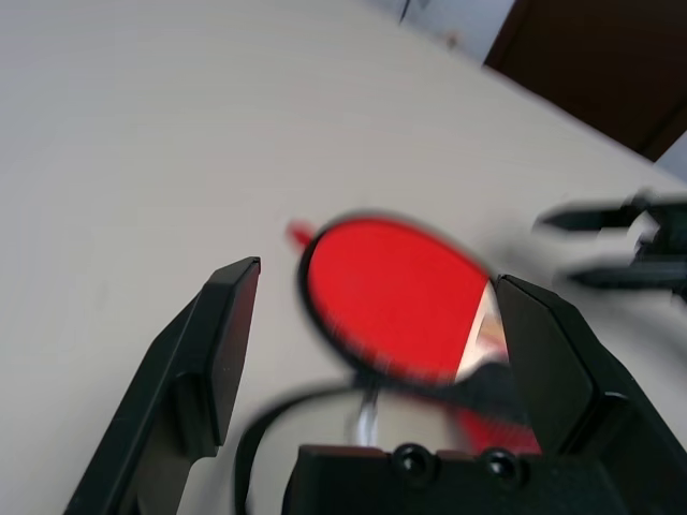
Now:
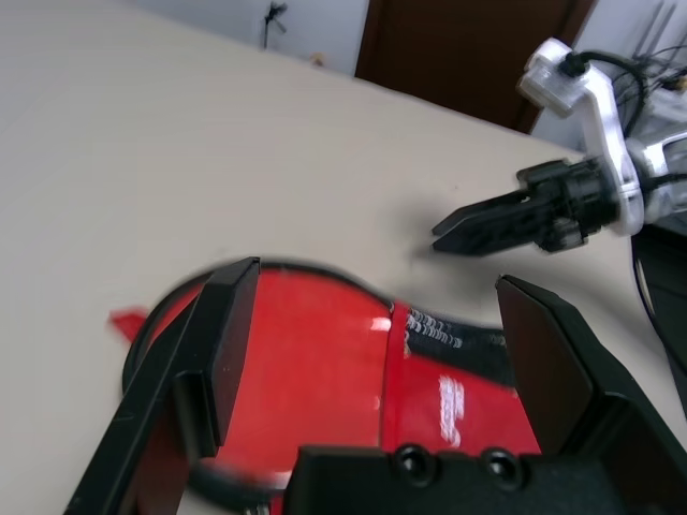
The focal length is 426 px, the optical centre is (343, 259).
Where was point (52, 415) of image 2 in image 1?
hidden
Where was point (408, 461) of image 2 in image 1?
on the gripper
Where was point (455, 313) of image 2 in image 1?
hidden
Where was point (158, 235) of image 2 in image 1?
[319, 179]
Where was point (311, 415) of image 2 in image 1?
[417, 335]
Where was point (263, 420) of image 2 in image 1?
[384, 328]
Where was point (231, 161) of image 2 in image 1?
[378, 131]
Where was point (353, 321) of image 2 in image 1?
[458, 281]
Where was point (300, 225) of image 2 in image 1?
[425, 197]
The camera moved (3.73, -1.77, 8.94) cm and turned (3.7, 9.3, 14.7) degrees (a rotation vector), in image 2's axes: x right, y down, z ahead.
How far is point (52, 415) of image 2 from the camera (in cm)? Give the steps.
Same point in image 1: hidden, so can't triangulate
Estimated depth ≈ 22.0 cm
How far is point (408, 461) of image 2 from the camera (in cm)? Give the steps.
Same point in image 1: it moves with the camera, so can't triangulate
Estimated depth ≈ 6.2 cm
